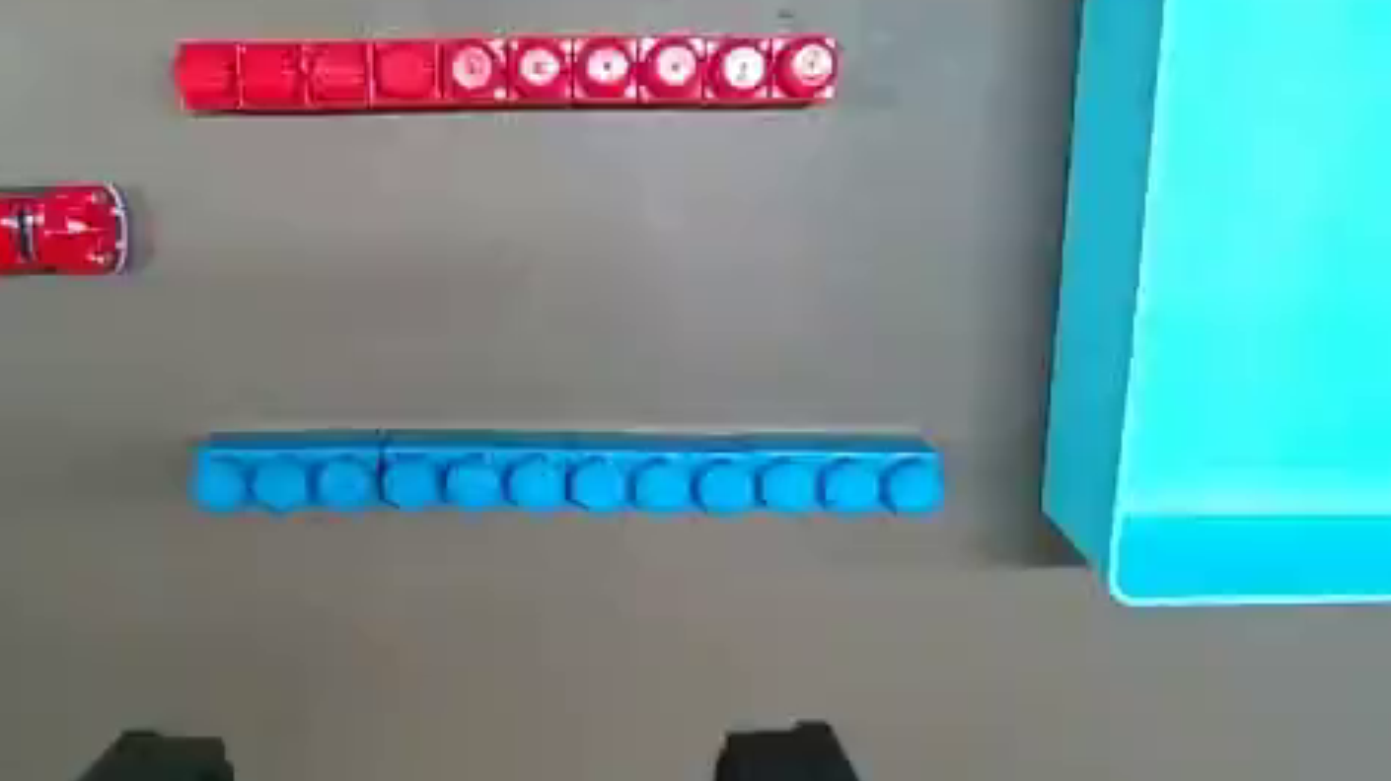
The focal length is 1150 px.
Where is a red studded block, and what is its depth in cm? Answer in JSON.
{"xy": [507, 72], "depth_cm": 52.8}
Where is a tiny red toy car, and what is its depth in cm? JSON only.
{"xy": [13, 238], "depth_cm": 56.2}
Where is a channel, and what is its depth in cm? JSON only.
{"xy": [543, 264], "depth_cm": 59.6}
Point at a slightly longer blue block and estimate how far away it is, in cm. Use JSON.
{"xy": [569, 480], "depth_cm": 57.1}
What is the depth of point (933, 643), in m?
0.641
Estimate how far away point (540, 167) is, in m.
0.585
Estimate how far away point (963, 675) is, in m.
0.645
